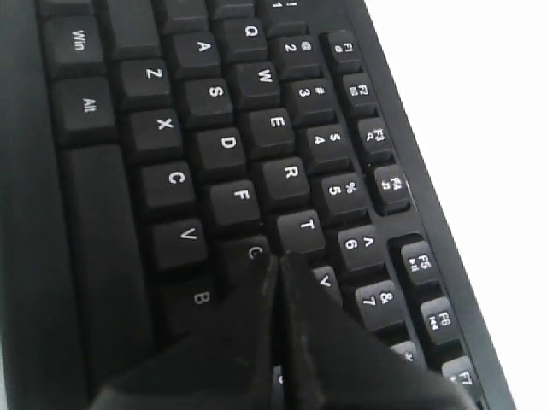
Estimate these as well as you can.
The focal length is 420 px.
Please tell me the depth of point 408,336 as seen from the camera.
Roughly 13.4 cm from the viewpoint.

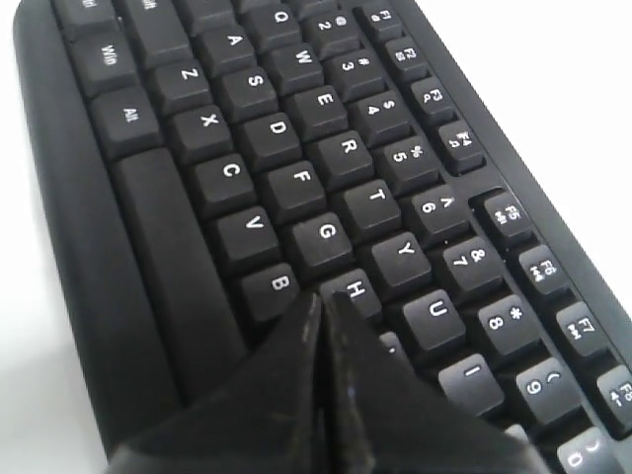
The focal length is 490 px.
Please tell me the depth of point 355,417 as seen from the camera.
Roughly 6.3 cm from the viewpoint.

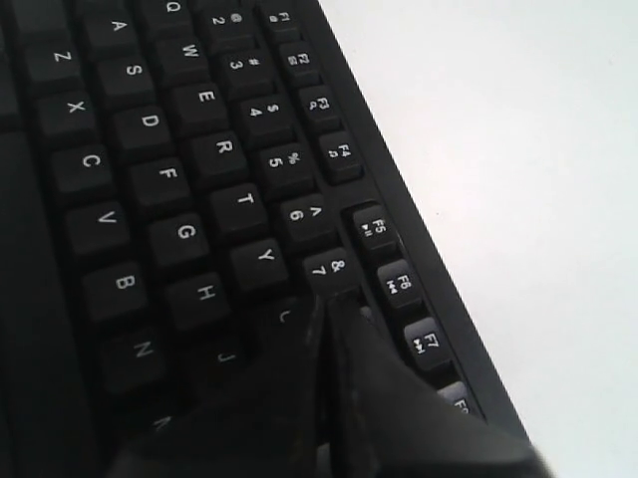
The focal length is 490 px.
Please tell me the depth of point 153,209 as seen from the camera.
Roughly 13.8 cm from the viewpoint.

